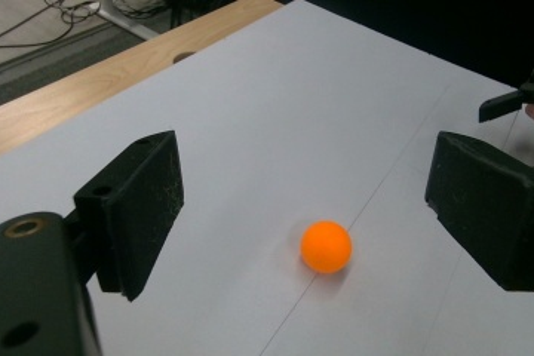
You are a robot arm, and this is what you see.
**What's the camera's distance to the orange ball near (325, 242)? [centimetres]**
24 centimetres

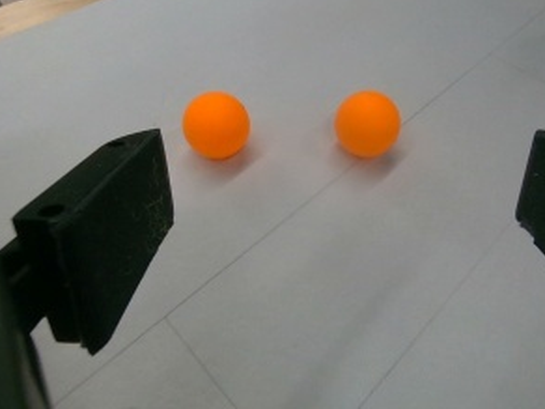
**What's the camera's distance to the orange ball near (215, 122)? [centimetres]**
23 centimetres

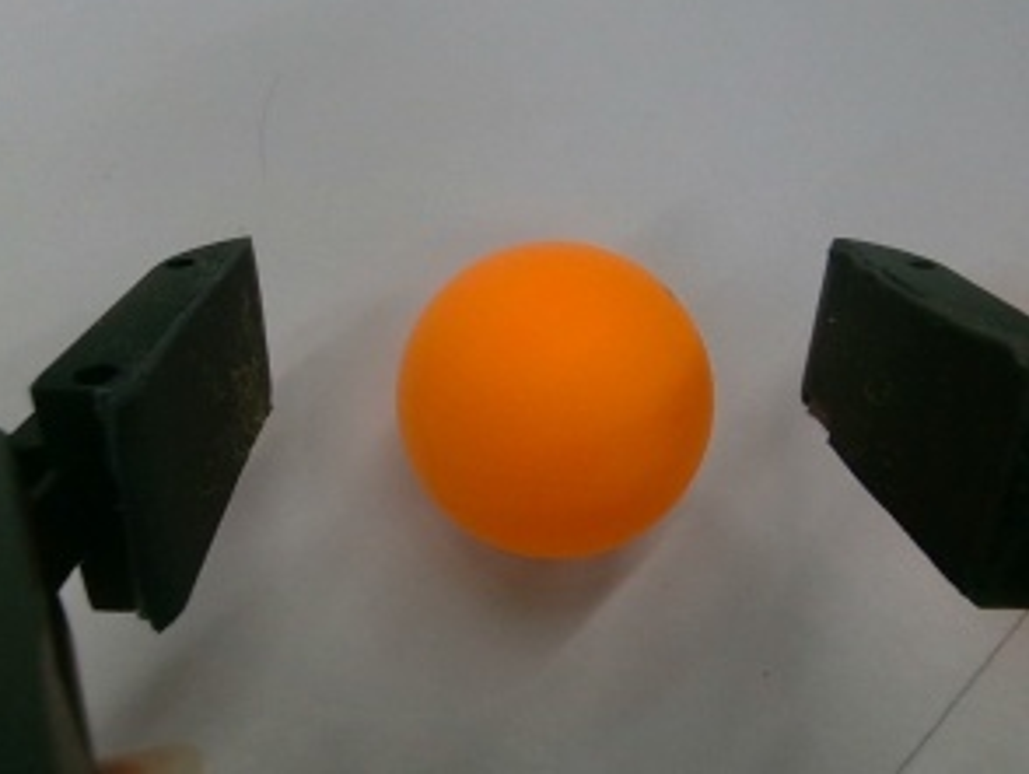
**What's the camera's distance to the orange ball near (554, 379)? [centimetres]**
8 centimetres

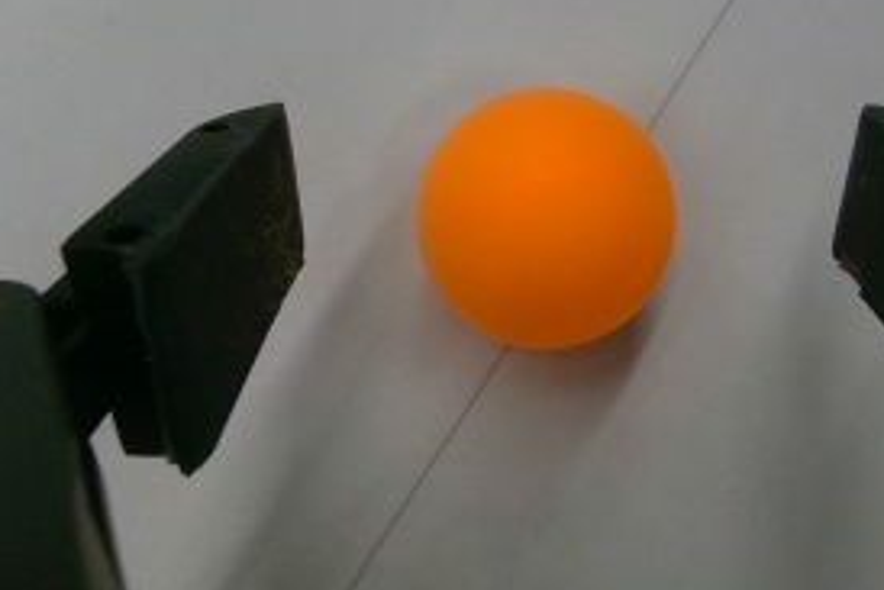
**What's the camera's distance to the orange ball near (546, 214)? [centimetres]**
9 centimetres

